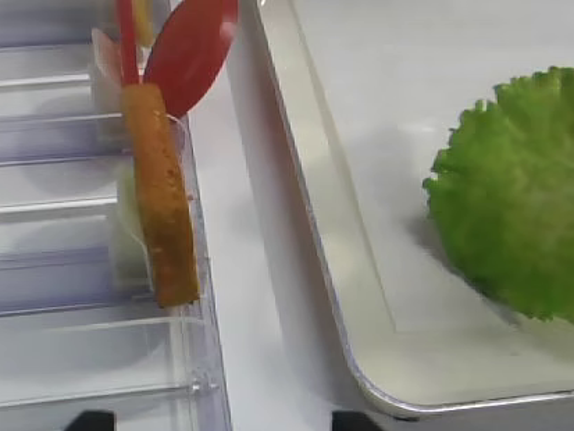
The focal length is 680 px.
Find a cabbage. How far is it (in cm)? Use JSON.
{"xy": [548, 207], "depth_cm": 33.4}
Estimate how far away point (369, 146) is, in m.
0.430
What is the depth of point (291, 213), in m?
0.409
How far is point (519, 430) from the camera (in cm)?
32.7
